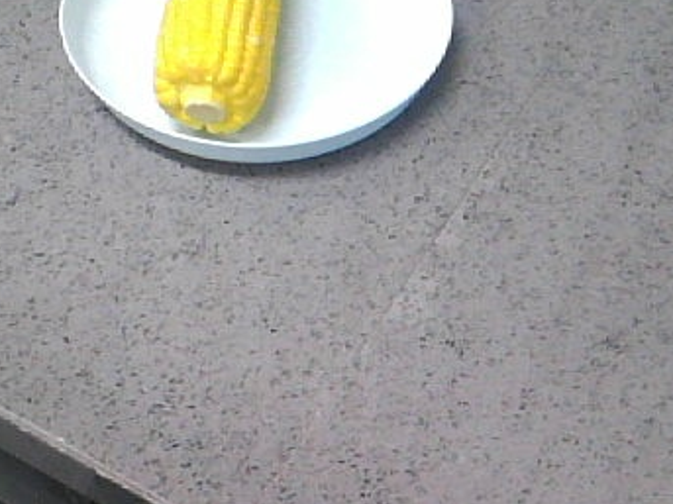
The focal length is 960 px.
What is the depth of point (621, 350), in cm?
38.2
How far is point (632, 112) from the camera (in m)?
0.45
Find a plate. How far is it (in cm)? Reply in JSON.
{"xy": [363, 20], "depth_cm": 48.0}
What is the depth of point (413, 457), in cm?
35.5
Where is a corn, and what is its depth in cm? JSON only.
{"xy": [222, 12], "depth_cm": 41.3}
